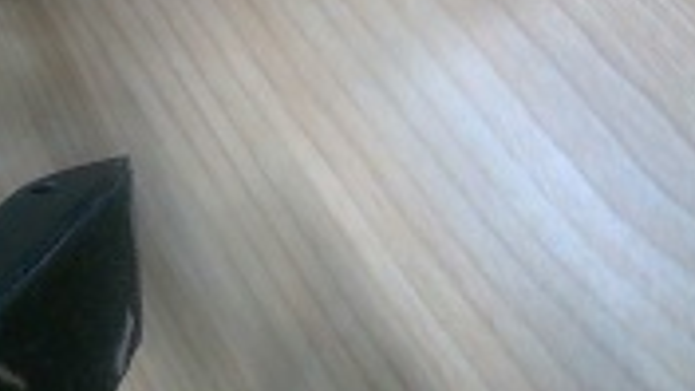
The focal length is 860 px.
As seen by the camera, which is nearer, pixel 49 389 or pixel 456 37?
pixel 49 389

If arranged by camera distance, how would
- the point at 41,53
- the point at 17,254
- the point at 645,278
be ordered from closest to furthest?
the point at 17,254
the point at 645,278
the point at 41,53

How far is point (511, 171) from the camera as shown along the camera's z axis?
0.488ft

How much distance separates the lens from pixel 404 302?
0.141 meters

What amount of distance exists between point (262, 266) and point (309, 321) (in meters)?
0.013

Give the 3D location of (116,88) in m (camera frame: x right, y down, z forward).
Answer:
(-0.046, -0.021, 0.172)

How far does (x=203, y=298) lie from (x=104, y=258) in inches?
2.66

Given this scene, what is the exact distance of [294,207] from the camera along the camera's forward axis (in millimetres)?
152

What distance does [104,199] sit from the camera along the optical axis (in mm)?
78

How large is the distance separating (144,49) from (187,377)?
7.1cm

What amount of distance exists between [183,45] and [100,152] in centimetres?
2.8

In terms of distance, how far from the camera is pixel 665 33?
0.516 feet

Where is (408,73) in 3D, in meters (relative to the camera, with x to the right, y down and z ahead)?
(0.012, -0.023, 0.162)

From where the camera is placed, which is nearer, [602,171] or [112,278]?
[112,278]

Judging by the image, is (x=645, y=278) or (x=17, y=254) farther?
(x=645, y=278)

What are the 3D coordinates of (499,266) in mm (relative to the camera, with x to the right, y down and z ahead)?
(25, 12, 141)

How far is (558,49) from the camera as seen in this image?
159mm

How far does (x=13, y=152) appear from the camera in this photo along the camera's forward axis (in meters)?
0.168

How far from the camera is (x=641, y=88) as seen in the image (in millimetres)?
152

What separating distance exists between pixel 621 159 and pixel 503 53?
31 millimetres

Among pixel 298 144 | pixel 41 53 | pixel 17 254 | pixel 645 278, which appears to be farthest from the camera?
pixel 41 53

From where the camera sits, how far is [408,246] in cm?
14.5

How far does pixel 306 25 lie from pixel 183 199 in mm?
43
